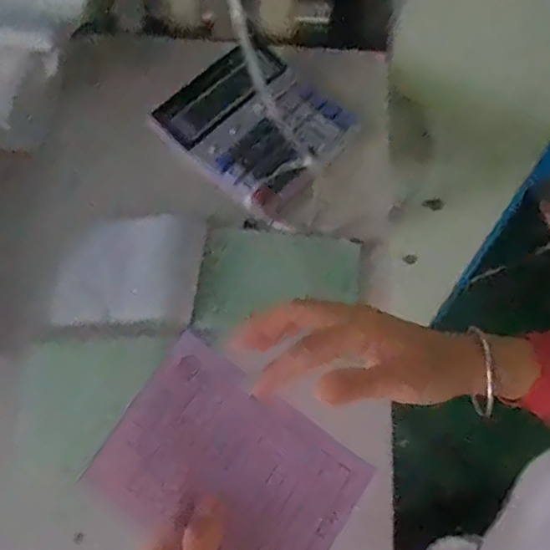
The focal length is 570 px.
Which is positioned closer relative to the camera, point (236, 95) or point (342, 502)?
point (342, 502)

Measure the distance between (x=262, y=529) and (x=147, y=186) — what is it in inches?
13.70

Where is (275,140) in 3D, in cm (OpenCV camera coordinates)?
(0.0, -13.5, 57.4)

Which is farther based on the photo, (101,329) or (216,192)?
(216,192)

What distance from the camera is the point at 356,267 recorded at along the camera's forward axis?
546 mm

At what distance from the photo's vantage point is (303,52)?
27.86 inches

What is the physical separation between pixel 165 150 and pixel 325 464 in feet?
1.161

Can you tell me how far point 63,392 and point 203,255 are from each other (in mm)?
173

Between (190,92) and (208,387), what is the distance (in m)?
0.353

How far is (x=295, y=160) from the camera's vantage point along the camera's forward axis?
1.852 feet

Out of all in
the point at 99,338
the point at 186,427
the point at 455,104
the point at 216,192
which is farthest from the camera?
the point at 455,104

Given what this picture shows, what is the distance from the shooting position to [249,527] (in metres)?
0.334

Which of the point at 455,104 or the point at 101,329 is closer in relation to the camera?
the point at 101,329

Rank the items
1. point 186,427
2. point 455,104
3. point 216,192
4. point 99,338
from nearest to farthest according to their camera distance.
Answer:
point 186,427 → point 99,338 → point 216,192 → point 455,104

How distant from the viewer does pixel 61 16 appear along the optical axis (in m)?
0.629

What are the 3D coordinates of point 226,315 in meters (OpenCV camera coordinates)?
(-0.045, 0.037, 0.524)

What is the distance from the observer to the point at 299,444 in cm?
35.6

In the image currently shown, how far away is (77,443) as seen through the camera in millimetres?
471

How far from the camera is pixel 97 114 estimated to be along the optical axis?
58.6 cm

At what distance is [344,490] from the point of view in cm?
35.6

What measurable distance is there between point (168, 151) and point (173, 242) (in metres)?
0.097

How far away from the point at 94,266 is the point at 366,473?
1.037 feet

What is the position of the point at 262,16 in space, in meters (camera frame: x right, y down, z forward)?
(-0.016, -0.314, 0.694)
